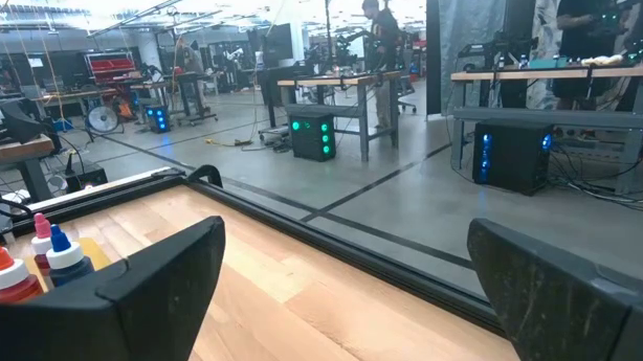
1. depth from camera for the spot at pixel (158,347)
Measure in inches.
2.7 inches
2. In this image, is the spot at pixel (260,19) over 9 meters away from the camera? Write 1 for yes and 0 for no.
0
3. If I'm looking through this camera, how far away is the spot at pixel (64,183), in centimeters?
220.6 centimeters
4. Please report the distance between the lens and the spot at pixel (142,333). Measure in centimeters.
6.4 centimeters
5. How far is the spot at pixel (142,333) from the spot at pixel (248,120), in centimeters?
517.6 centimeters
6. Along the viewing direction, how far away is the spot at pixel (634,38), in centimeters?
227.5 centimeters
